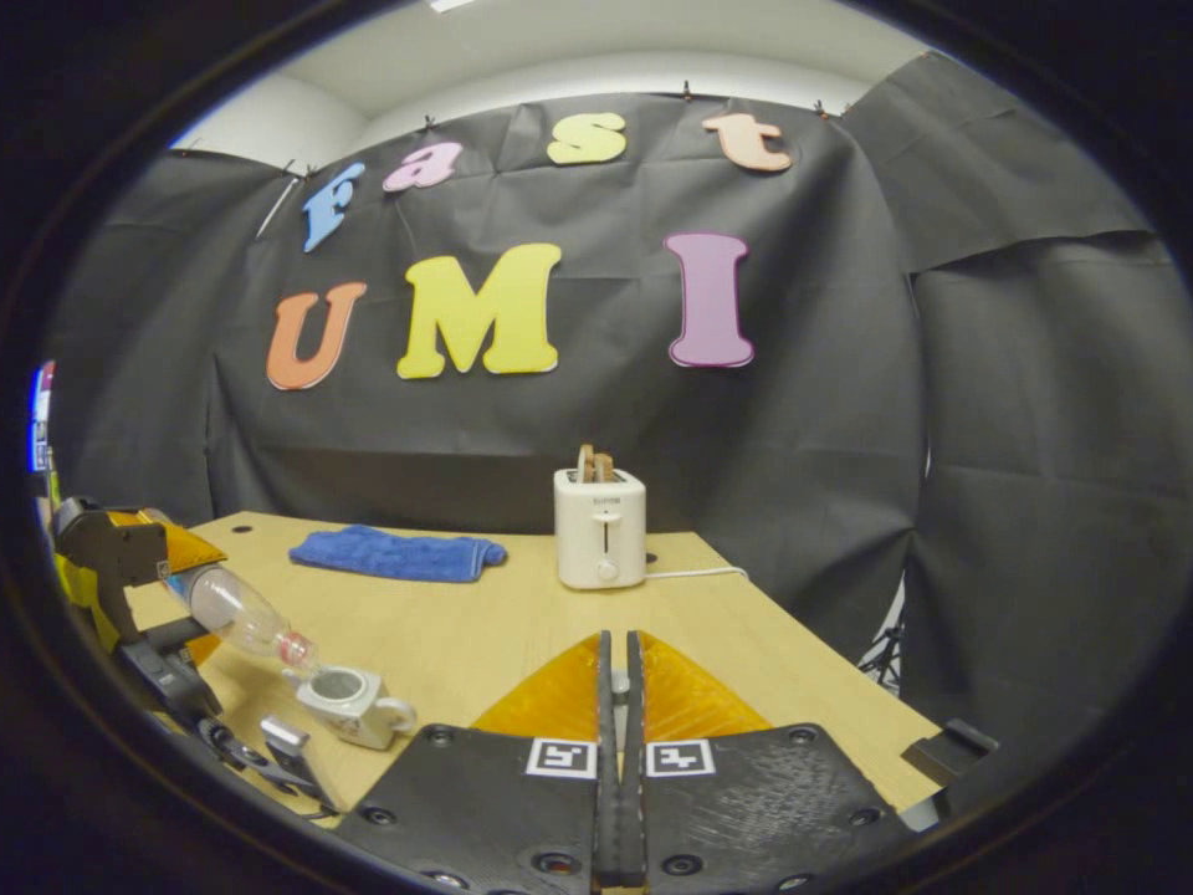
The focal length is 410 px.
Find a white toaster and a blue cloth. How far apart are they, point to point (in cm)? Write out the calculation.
White toaster: at (600, 507), depth ≈ 52.9 cm
Blue cloth: at (368, 551), depth ≈ 57.8 cm
Gap in the image plane ≈ 39.3 cm
Depth gap = 57.8 − 52.9 = 4.9 cm
Total distance = √(gap in the image plane² + depth gap²) = √(39.3² + 4.9²) = 39.6 cm
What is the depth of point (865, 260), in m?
0.54
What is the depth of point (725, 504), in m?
0.78
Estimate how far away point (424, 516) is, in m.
0.78
